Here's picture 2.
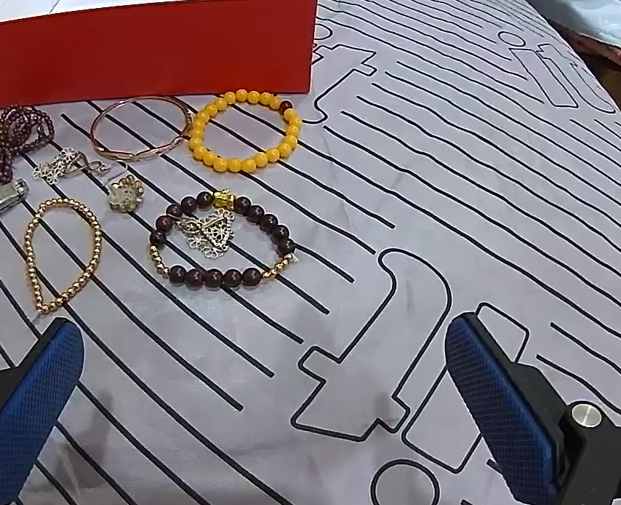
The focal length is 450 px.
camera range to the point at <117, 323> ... 176 mm
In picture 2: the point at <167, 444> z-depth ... 150 mm
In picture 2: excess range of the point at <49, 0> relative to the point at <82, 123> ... 71 mm
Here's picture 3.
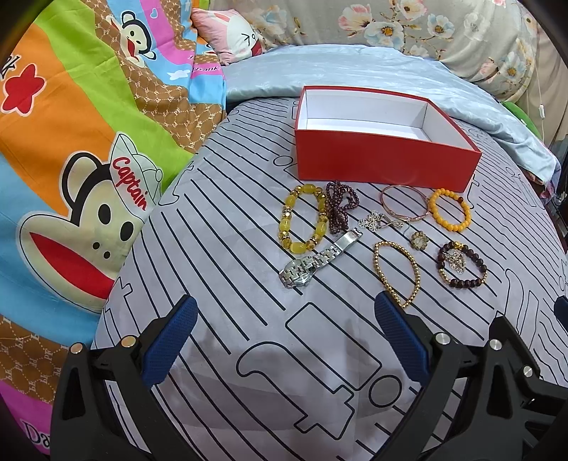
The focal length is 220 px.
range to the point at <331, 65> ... 549 mm
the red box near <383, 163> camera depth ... 215 mm
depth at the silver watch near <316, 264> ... 183 mm
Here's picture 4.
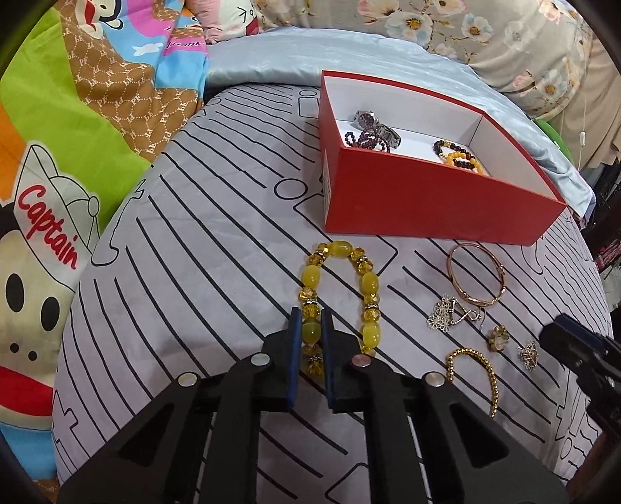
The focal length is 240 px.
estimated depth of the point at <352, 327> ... 127 mm
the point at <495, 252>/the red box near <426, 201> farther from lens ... the point at <495, 252>
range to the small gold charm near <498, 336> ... 119 mm
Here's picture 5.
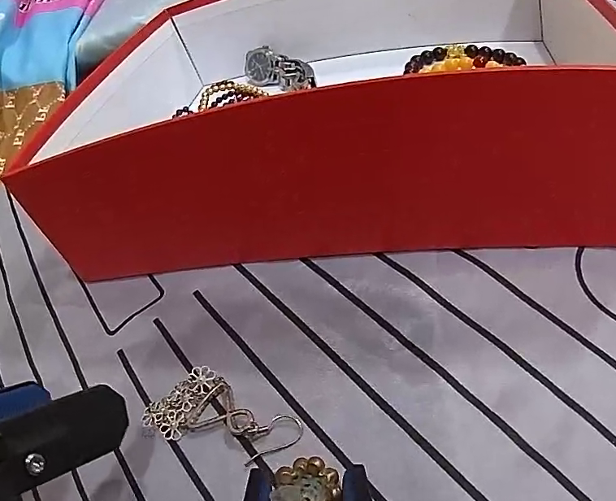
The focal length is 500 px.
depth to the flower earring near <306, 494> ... 119 mm
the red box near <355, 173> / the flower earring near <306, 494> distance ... 92 mm
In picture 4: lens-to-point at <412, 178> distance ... 117 mm
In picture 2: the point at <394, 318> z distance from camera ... 190 mm
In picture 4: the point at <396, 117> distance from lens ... 250 mm
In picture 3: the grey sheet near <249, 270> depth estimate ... 188 mm
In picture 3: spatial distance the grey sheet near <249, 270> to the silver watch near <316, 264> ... 59 mm
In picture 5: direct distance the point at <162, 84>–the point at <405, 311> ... 217 mm
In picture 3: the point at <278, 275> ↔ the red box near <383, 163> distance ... 163 mm
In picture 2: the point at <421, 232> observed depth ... 218 mm
